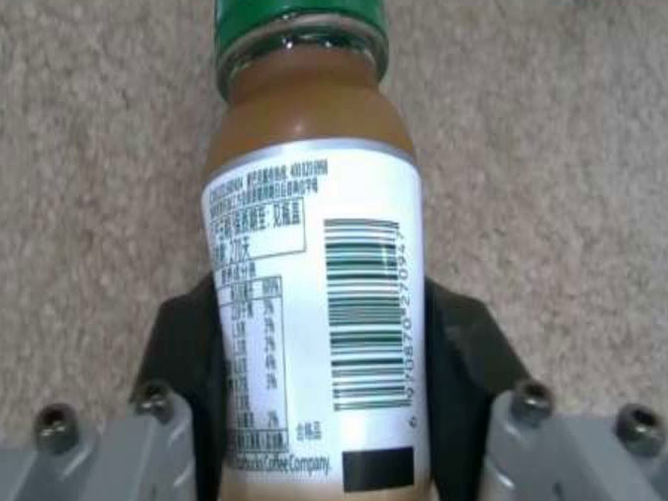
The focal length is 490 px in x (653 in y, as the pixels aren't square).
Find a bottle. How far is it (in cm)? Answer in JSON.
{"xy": [314, 187], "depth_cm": 9.6}
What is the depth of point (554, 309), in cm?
16.9
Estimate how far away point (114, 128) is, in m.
0.140
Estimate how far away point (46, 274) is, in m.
0.133
